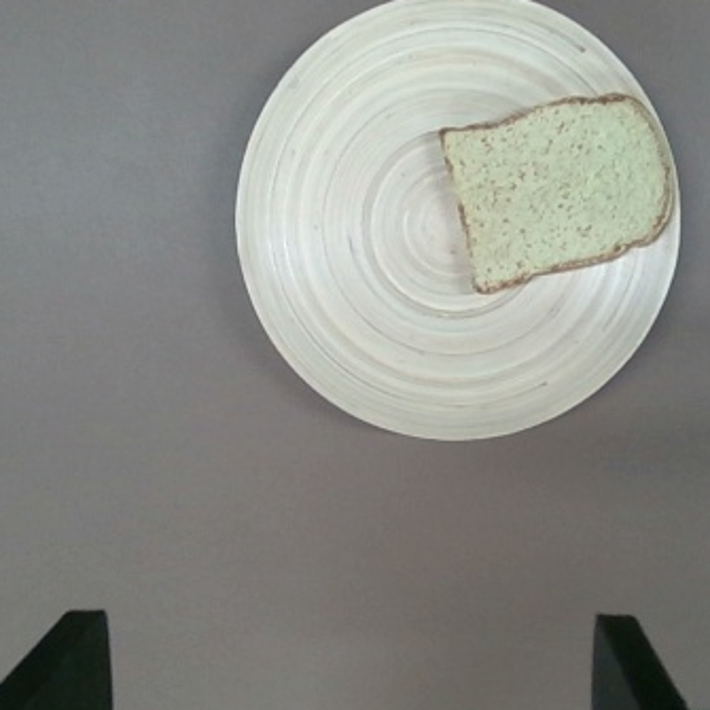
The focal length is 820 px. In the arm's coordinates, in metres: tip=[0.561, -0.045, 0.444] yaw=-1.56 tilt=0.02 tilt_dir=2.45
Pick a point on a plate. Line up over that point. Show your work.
Plate: pixel (350, 246)
Spot straight below the gripper: (395, 378)
Offset right in the picture ~ -0.030 m
Offset up in the picture ~ 0.095 m
Picture right, in the arm's axes = (cos(yaw), sin(yaw)) = (cos(-1.56), sin(-1.56)) = (0.011, -1.000)
Picture up, in the arm's axes = (-sin(yaw), cos(yaw)) = (1.000, 0.011)
Move = offset right * picture right + offset up * picture up = -0.030 * (0.011, -1.000) + 0.095 * (1.000, 0.011) = (0.095, 0.031) m
Goal = tip + move = (0.561, -0.045) + (0.095, 0.031) = (0.656, -0.014) m
Length of the move = sqrt(0.095**2 + 0.031**2) = 0.100 m
Lined up already (within 0.02 m)? 0.100 >= 0.02, so no
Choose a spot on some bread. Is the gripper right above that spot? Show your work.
Bread: pixel (562, 185)
Spot straight below the gripper: (395, 378)
Offset right in the picture ~ 0.115 m
Offset up in the picture ~ 0.133 m
Picture right, in the arm's axes = (cos(yaw), sin(yaw)) = (cos(-1.56), sin(-1.56)) = (0.011, -1.000)
Picture up, in the arm's axes = (-sin(yaw), cos(yaw)) = (1.000, 0.011)
Move = offset right * picture right + offset up * picture up = 0.115 * (0.011, -1.000) + 0.133 * (1.000, 0.011) = (0.134, -0.114) m
Goal = tip + move = (0.561, -0.045) + (0.134, -0.114) = (0.695, -0.159) m
Length of the move = sqrt(0.134**2 + (-0.114)**2) = 0.176 m
Lined up (within 0.02 m)? 0.176 >= 0.02, so no
